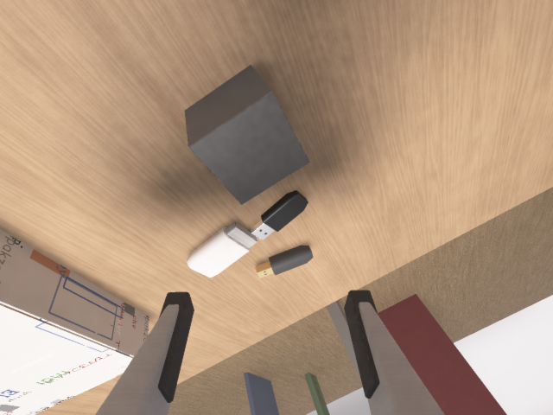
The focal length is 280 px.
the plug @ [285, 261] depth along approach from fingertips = 72 millimetres
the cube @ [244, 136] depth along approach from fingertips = 33 millimetres
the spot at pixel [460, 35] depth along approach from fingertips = 99 millimetres
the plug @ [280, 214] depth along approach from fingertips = 72 millimetres
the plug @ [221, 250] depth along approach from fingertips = 59 millimetres
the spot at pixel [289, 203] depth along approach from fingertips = 73 millimetres
